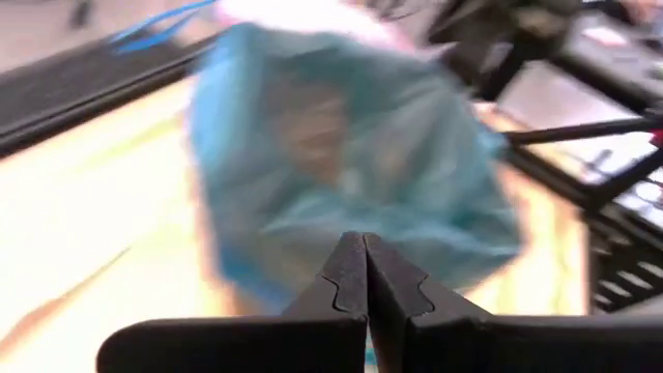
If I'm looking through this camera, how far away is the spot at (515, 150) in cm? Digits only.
69.3
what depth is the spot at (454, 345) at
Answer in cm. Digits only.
4.3
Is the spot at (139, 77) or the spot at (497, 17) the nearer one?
spot at (497, 17)
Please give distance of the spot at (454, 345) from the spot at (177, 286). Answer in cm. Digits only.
37.0
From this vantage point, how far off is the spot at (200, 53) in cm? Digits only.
59.3
